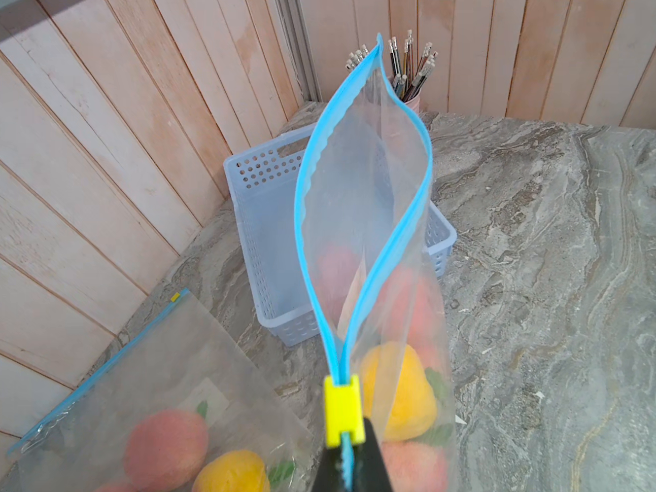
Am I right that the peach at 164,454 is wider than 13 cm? no
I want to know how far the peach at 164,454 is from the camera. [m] 0.337
